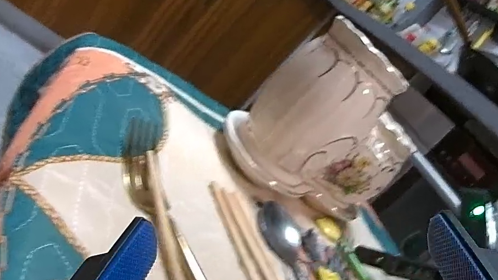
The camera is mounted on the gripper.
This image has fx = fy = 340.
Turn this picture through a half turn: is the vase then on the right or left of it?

Left

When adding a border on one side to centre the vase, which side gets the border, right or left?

Right

